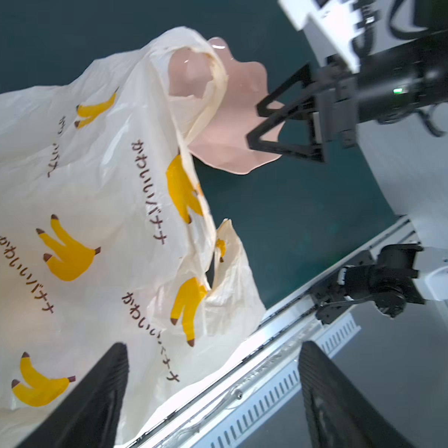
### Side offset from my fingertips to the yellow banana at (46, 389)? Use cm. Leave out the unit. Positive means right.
-14.9

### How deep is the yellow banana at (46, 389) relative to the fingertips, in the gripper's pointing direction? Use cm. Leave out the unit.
7.2

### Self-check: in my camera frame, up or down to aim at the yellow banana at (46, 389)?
down

